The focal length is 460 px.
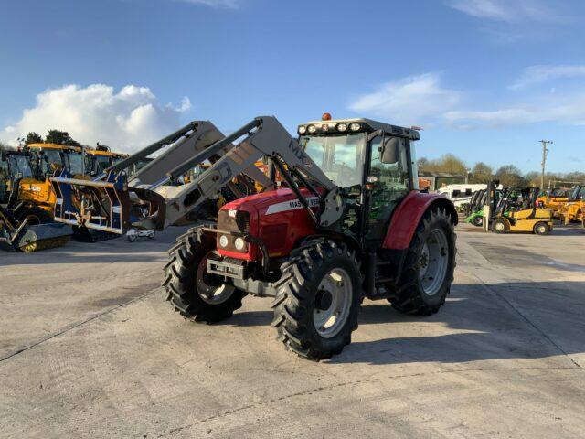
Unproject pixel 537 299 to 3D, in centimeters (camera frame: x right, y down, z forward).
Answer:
(393, 128, 731)

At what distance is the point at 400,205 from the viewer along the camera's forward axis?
5906 millimetres

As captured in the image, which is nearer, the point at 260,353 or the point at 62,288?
the point at 260,353

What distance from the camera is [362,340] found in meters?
5.02

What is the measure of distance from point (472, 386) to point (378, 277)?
178 centimetres

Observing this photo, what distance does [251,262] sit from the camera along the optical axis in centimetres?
467

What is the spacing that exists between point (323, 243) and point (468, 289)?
14.5 ft

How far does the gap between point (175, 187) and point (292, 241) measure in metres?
1.38

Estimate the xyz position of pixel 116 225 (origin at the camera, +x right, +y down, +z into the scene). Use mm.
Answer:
(-1551, 52, 4023)

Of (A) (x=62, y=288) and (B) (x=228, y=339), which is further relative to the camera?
(A) (x=62, y=288)

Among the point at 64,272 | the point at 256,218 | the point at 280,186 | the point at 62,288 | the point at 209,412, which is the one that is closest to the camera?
the point at 209,412

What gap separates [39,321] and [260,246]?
118 inches

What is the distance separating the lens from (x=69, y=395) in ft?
11.8

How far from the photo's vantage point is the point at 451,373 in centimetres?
420

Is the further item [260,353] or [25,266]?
[25,266]

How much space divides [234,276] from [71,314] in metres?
2.53

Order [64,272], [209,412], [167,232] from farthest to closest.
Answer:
[167,232] → [64,272] → [209,412]

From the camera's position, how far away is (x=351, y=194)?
5.40m

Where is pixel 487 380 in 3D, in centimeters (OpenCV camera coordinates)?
(174, 144, 407)

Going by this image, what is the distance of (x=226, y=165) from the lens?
420 cm

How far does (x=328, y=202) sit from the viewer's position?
4.90 meters

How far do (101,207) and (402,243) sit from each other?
11.1 ft

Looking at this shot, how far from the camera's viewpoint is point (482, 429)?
324cm
